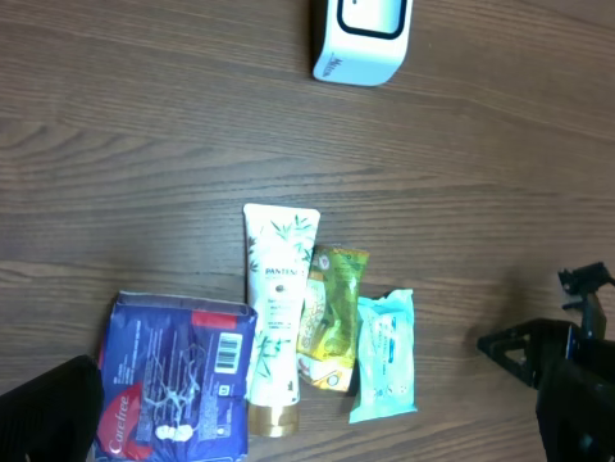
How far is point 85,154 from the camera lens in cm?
38.2

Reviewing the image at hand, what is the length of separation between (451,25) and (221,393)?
494mm

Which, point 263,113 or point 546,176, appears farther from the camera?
point 546,176

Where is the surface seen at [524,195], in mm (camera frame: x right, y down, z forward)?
(278, -45, 526)

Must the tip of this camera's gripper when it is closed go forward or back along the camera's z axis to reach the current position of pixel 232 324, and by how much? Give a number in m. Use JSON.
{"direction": "forward", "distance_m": 0.260}

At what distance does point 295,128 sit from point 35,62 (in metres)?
0.25

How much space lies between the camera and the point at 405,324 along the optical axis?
1.417 feet

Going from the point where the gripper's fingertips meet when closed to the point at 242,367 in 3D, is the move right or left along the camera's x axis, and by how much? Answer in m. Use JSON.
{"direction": "left", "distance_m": 0.055}

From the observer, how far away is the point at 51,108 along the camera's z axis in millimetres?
377

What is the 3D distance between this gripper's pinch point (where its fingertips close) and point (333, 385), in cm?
30.0

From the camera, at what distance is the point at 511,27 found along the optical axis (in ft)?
1.77

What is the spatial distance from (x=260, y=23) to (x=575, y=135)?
44.3cm

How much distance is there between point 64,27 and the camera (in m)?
0.39

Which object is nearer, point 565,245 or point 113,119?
point 113,119

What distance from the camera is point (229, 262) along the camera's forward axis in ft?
1.35

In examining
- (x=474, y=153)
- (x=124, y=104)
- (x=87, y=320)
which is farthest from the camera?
(x=474, y=153)

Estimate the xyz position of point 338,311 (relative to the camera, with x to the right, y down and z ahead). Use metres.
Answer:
(0.029, 0.074, 0.386)

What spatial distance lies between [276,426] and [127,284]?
0.612 ft

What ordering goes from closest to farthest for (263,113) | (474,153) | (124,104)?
(124,104)
(263,113)
(474,153)

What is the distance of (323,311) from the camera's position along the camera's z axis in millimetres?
391

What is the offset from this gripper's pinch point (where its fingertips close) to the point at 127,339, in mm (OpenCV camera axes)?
(-143, 51, 234)

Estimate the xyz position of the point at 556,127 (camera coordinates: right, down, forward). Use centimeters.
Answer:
(33.6, -13.9, 55.1)

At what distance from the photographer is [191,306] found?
35.4cm

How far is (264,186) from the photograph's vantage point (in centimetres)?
42.8

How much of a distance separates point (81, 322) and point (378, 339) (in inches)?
10.96

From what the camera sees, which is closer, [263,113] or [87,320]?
[87,320]

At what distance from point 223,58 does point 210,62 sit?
0.55 inches
